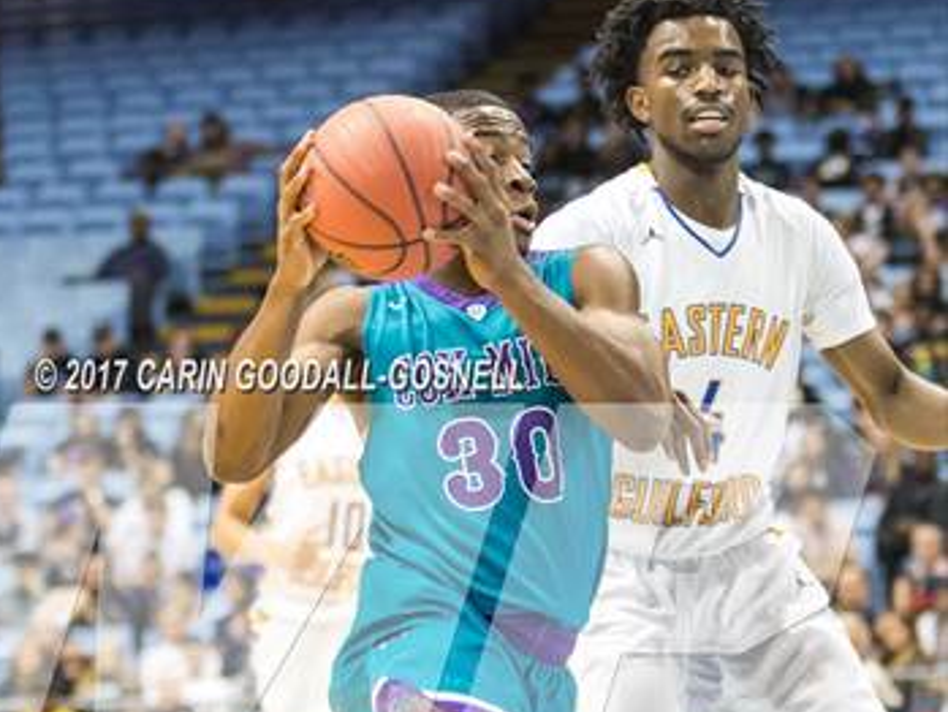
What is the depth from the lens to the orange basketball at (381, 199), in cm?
473.4
